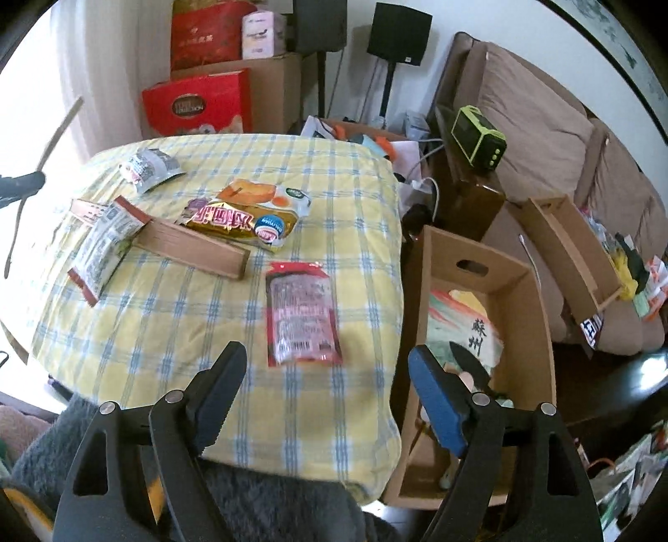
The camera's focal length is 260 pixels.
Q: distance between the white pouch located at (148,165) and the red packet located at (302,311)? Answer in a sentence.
distance from the white pouch located at (148,165) to the red packet located at (302,311) is roughly 263 mm
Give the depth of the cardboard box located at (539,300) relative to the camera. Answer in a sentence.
By my estimate, the cardboard box located at (539,300) is 324 mm from the camera.
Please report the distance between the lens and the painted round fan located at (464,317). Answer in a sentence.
From where the picture was taken, the painted round fan located at (464,317) is about 411 mm away.
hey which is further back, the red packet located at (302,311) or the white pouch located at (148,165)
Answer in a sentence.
In terms of distance to the camera, between the red packet located at (302,311) and the white pouch located at (148,165) the larger belongs to the white pouch.
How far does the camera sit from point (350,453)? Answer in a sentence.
The distance between the lens and point (350,453) is 126 mm.
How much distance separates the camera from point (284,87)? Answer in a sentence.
From the lens, point (284,87) is about 577 mm away.
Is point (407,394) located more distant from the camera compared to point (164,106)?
Nope
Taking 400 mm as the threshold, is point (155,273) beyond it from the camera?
Nope
